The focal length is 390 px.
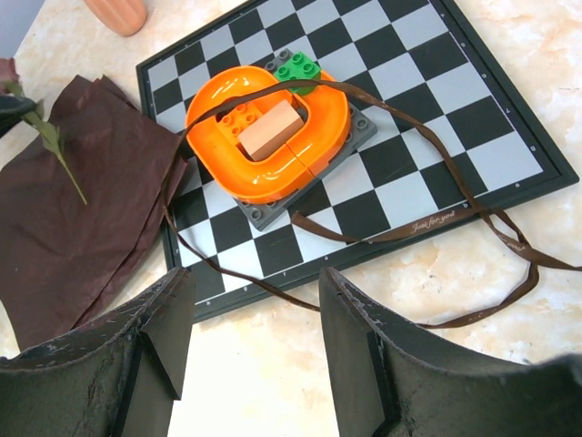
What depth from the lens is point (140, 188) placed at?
38.6 centimetres

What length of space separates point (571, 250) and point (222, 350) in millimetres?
269

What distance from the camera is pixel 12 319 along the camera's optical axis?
41.3 centimetres

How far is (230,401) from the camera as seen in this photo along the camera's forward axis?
31.5cm

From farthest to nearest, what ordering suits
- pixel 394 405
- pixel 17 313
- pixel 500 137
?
pixel 17 313 > pixel 500 137 > pixel 394 405

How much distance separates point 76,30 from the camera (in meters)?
0.560

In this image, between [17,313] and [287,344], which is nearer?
[287,344]

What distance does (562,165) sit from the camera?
0.902 feet

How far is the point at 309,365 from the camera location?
30.5 centimetres

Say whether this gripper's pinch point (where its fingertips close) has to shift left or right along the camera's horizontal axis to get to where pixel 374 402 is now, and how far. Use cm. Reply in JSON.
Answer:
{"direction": "right", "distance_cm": 3.1}

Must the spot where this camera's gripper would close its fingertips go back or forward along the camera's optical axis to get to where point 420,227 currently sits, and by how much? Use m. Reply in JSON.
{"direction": "forward", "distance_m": 0.131}

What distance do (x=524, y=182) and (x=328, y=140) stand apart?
5.47 inches

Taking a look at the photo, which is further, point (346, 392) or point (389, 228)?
point (389, 228)

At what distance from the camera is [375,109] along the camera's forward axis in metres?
0.334

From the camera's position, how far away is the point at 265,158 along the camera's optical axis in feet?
1.060

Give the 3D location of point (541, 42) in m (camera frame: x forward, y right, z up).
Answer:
(0.330, 0.202, 0.142)

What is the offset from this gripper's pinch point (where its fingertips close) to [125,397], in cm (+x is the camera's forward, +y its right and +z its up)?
(-7.5, -1.8, -1.3)

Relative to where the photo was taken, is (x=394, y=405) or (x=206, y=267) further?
(x=206, y=267)

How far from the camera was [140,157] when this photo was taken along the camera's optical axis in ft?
1.309

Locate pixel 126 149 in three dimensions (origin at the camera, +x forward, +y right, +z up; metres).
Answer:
(0.421, -0.181, 0.076)

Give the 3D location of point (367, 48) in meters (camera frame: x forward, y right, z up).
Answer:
(0.357, 0.068, 0.152)

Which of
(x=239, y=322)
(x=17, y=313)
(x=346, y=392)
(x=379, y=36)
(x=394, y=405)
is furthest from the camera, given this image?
(x=17, y=313)

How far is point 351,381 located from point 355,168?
24.0 cm

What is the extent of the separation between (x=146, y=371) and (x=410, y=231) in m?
0.228

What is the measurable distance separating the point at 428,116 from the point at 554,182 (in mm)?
99

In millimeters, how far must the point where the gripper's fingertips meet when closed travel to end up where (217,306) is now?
189

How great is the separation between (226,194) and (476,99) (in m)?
0.216
